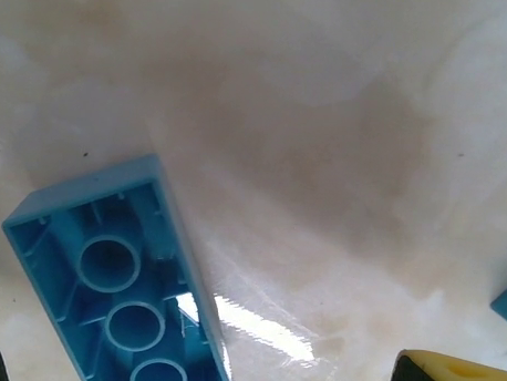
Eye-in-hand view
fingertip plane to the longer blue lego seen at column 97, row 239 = 10 mm
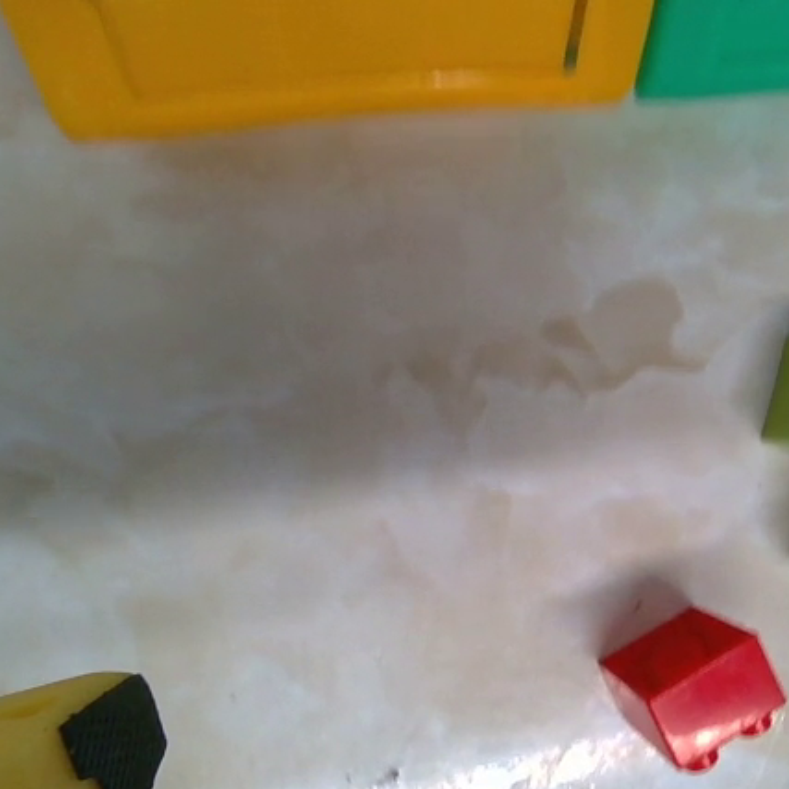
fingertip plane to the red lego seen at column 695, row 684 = 57 mm
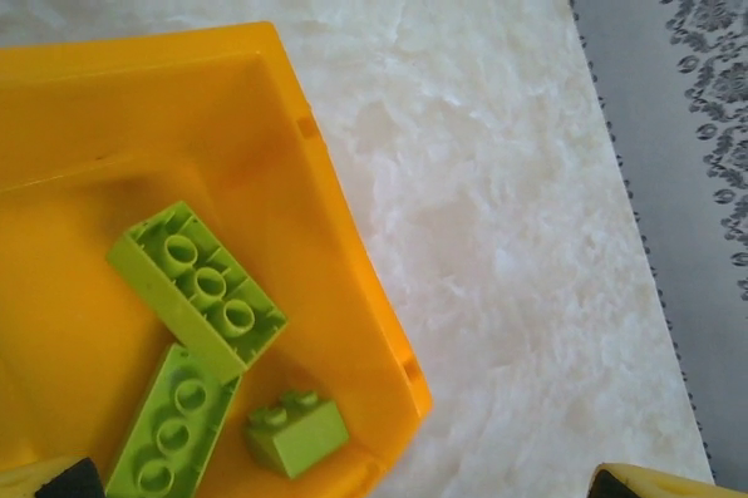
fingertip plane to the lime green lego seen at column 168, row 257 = 98 mm
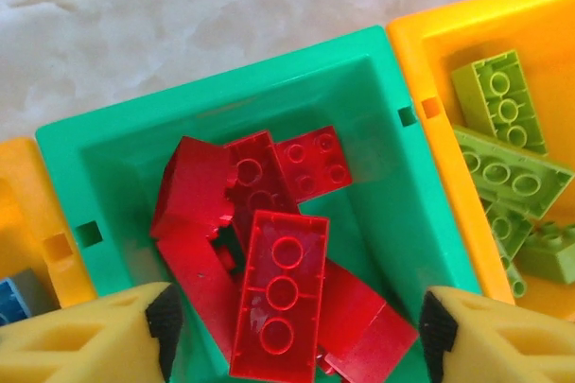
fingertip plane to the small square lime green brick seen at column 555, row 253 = 91 mm
